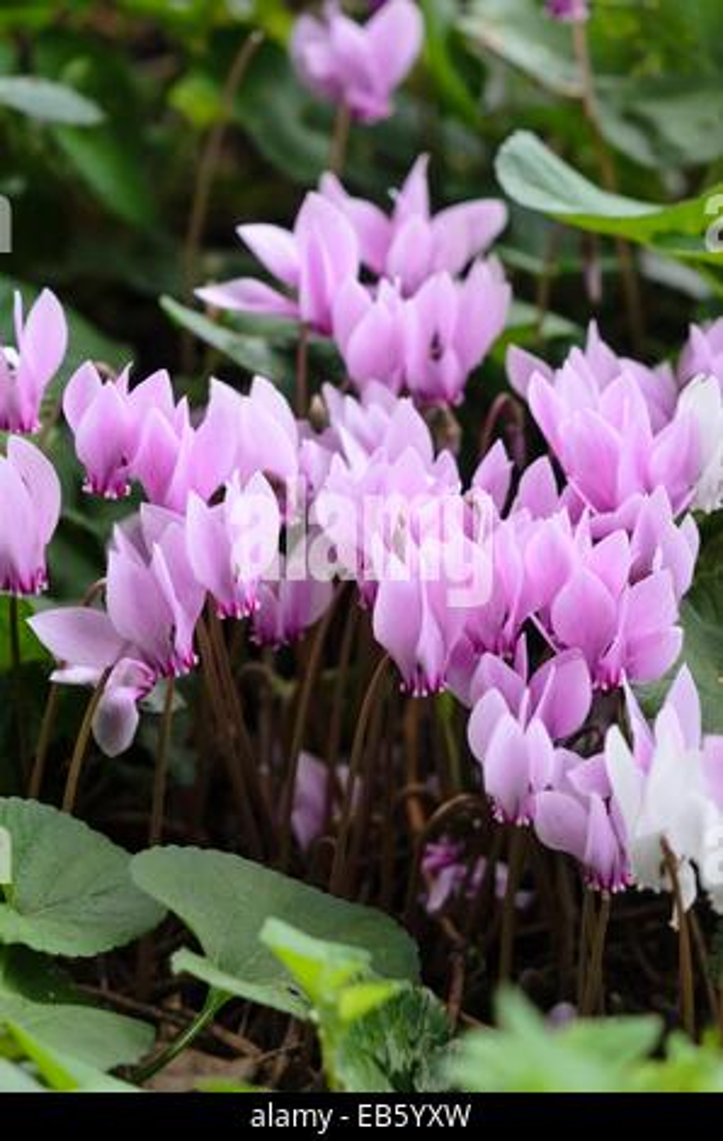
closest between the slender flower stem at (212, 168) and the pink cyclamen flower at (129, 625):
the pink cyclamen flower
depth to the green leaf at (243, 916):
0.494 metres
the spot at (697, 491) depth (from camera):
0.521 metres
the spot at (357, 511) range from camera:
0.504 metres
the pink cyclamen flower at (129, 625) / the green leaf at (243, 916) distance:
0.047 metres
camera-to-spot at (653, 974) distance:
0.571 metres
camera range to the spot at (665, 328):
0.743 metres
